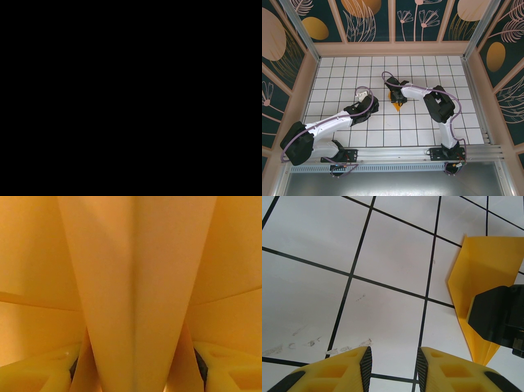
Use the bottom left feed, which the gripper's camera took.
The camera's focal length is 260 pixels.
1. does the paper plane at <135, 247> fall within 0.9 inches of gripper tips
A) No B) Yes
A
